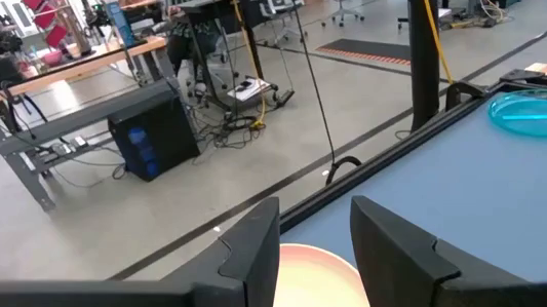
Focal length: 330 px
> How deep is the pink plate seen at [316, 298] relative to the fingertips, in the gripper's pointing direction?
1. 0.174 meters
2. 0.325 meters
1. 0.174 meters
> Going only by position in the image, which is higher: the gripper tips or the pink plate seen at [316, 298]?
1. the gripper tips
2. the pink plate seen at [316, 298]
1. the gripper tips
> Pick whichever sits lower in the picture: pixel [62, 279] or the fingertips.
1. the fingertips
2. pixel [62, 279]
2. pixel [62, 279]
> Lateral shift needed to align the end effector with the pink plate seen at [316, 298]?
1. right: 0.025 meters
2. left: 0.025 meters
1. right: 0.025 meters
